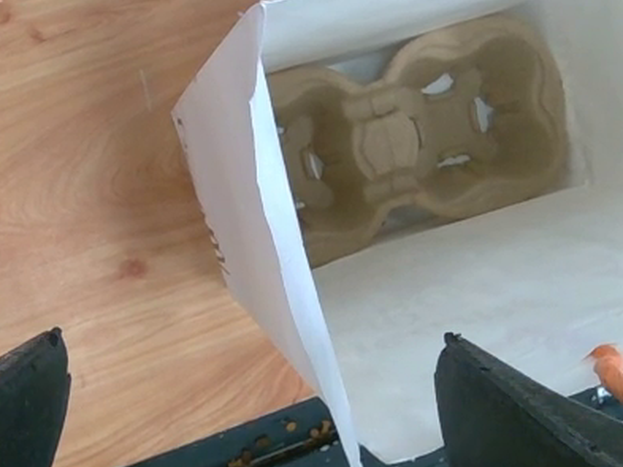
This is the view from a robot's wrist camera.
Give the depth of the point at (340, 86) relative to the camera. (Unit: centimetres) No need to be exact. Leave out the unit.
39

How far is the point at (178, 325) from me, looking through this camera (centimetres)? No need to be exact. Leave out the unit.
41

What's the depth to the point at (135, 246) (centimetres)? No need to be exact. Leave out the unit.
40

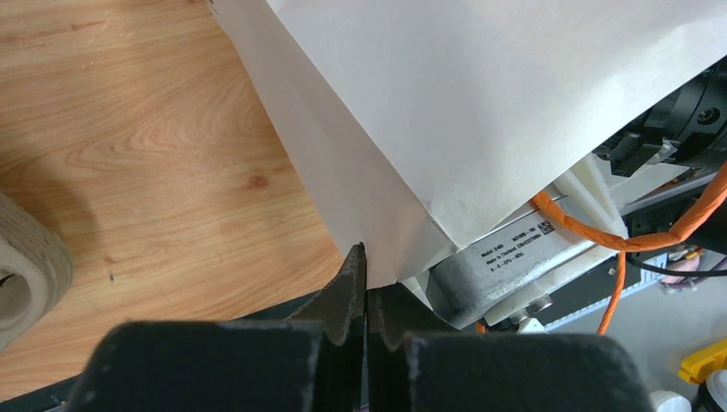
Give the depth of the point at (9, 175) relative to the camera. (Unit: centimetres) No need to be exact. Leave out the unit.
26

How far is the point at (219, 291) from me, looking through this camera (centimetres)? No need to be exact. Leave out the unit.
33

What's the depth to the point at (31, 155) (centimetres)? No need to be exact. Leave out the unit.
26

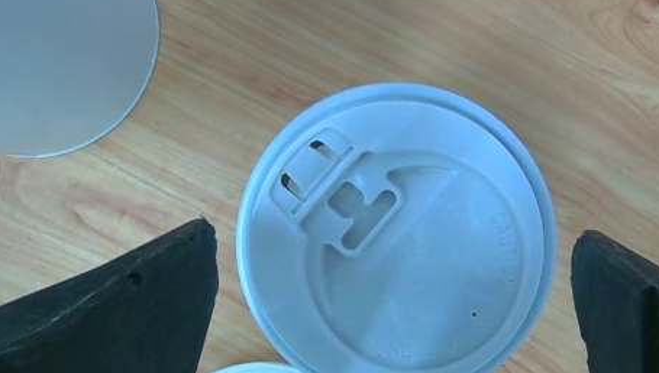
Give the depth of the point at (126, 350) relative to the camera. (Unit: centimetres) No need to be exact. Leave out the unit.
11

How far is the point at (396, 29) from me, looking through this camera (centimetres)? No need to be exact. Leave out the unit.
26

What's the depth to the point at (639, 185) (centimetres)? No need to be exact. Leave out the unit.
26

